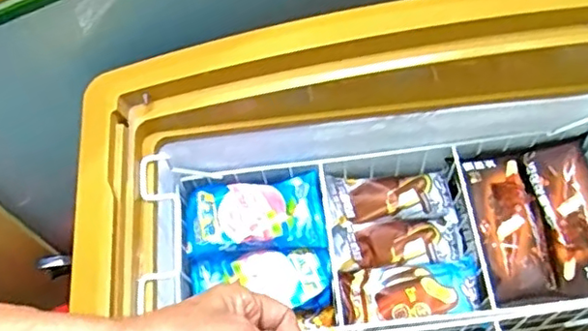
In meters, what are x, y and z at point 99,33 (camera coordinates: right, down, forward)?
(-0.227, -0.154, 0.702)

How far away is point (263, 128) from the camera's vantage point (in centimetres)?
69.2

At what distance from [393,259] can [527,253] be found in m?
0.162

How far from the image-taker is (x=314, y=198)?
758 millimetres

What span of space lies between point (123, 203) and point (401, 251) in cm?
35.4

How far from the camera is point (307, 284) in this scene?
0.751 m

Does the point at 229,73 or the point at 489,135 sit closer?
the point at 229,73

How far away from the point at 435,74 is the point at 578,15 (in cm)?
14.9

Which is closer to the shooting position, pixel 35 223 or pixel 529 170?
pixel 529 170

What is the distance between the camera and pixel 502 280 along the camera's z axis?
69.6 cm

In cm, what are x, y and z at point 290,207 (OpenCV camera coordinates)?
(-0.4, 5.2, 74.5)

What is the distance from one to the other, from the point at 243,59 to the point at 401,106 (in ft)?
0.614

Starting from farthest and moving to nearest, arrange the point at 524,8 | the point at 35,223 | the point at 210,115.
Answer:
the point at 35,223
the point at 210,115
the point at 524,8

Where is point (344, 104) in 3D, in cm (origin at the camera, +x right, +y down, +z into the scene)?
(5.6, -6.8, 67.1)

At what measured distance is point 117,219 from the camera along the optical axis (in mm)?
629

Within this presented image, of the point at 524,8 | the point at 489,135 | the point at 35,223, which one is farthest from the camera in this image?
the point at 35,223

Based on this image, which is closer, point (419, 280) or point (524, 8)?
point (524, 8)

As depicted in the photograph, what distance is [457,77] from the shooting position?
65.2cm

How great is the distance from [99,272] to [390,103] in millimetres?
358

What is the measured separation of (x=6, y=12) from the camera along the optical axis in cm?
59.1

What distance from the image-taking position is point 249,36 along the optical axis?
2.087 ft

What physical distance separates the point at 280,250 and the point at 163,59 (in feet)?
0.889

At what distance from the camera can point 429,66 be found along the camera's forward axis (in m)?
0.638
